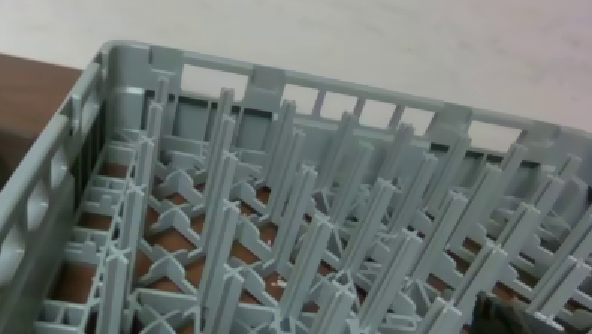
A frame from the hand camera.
Q1. What's the range from the camera to point [483, 240] in centimetres?
A1. 47.1 cm.

Q2. Point [27, 213] closer than point [79, 69]?
A2. Yes.

Q3. Which one is more distant from the lens: point [308, 17] or point [168, 271]?
A3. Point [308, 17].

Q4. What depth would a depth sensor at the camera report for point [121, 187] in centimetres?
A4. 37.4 cm.

